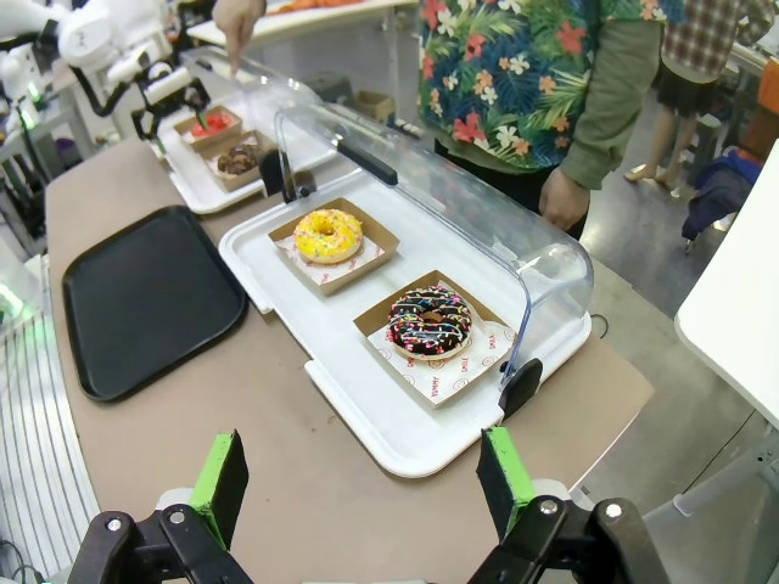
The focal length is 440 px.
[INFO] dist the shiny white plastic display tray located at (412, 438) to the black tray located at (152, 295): 42 centimeters.
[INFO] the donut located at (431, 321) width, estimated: 9 centimeters.
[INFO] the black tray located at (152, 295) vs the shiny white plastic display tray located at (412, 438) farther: The black tray.
